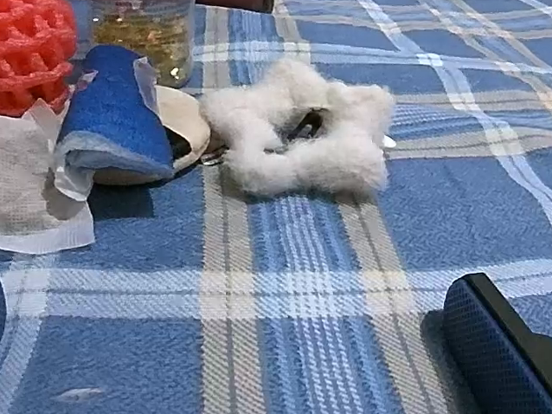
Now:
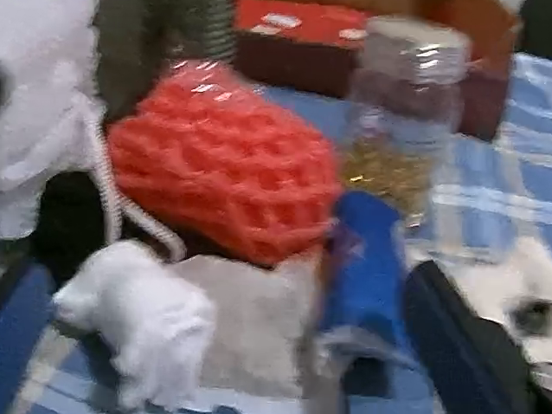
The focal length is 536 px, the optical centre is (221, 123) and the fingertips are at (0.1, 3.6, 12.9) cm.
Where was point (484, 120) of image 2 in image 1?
out of view
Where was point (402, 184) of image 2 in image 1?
[155, 38]
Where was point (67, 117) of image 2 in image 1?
out of view
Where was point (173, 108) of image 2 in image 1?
out of view
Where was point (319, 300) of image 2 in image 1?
[64, 136]
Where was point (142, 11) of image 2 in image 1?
out of view
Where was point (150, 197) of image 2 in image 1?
out of view
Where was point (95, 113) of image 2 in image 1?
out of view
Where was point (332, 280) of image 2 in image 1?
[68, 109]
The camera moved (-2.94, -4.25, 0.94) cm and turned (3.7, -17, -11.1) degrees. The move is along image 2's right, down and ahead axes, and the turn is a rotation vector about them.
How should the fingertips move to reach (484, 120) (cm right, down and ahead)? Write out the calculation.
Same point in image 1: out of view, so can't triangulate
Depth ≈ 27.9 cm
Right of the camera ≈ 15.0 cm
Down from the camera ≈ -0.1 cm
From the fingertips = (right, down, depth) - fingertips = (15.0, -0.1, 27.9) - (0.1, 3.6, 12.9) = (14.9, -3.7, 15.0) cm
Is that point where the fingertips would close? no
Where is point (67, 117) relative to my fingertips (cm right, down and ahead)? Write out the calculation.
Same point in image 1: out of view, so can't triangulate
Depth ≈ 16.6 cm
Right of the camera = (x - centre x) * depth / focal length = (67 - 221) * 16.6 / 536 = -4.8 cm
Down from the camera = (y - centre y) * depth / focal length = (117 - 123) * 16.6 / 536 = -0.2 cm
From the fingertips = (right, down, depth) - fingertips = (-4.8, -0.2, 16.6) - (0.1, 3.6, 12.9) = (-4.9, -3.8, 3.7) cm
Is that point where the fingertips would close? no
